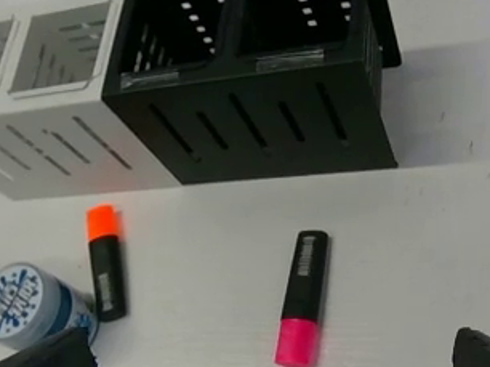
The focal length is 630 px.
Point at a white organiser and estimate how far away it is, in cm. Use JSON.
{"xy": [10, 106], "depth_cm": 46.4}
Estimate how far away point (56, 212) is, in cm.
58.3
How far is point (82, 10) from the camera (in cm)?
48.4
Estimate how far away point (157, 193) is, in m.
0.554
